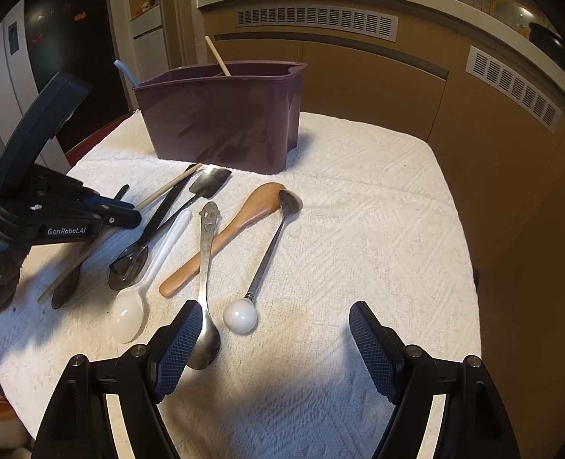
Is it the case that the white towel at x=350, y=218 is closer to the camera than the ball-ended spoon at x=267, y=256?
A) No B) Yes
A

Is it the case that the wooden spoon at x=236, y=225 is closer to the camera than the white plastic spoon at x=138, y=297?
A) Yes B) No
B

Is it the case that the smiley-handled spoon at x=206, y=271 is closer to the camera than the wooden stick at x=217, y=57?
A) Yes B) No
A

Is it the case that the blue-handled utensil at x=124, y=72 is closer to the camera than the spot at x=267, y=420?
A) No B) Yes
A

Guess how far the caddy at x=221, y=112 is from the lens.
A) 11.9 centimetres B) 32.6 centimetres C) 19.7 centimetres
C

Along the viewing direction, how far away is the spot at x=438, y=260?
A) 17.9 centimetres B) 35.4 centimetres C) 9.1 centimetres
A

